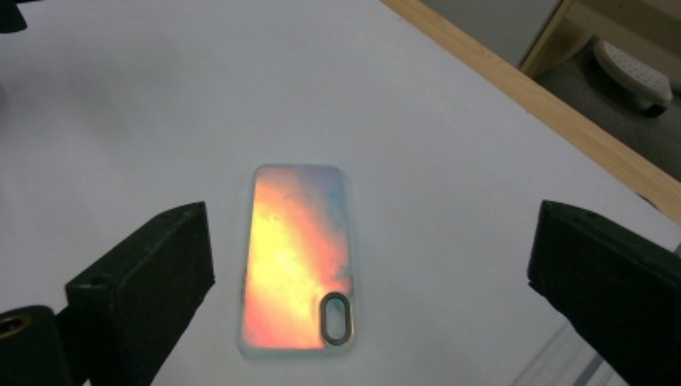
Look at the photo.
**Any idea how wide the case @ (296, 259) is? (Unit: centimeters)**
7 centimeters

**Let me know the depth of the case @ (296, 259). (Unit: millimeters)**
243 millimeters

